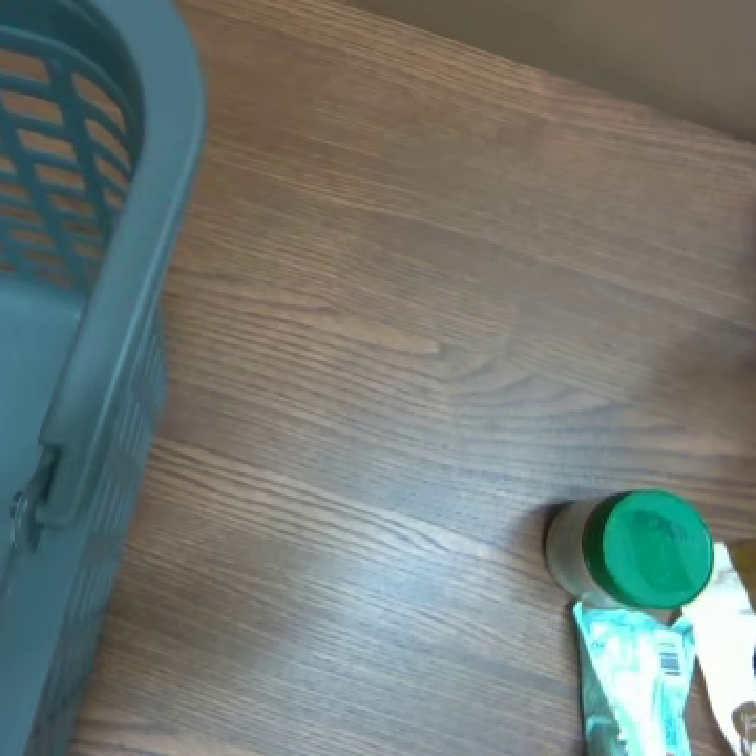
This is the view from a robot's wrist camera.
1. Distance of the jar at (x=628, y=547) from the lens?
0.374 m
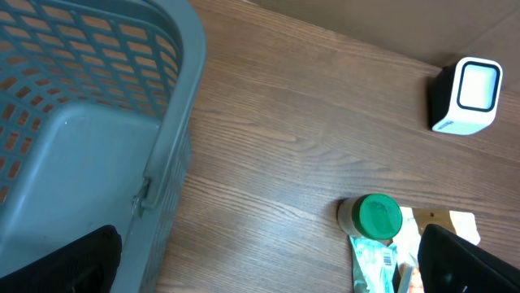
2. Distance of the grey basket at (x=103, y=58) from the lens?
0.289 m
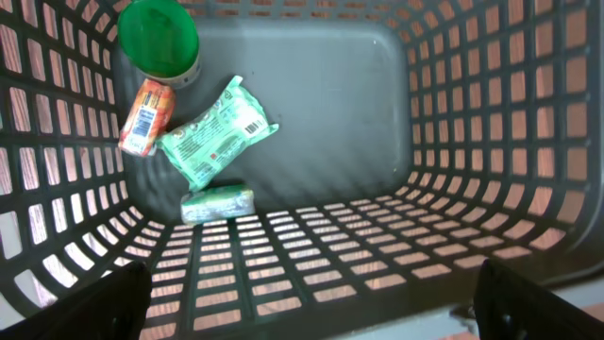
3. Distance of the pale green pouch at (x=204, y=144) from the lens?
0.338 m
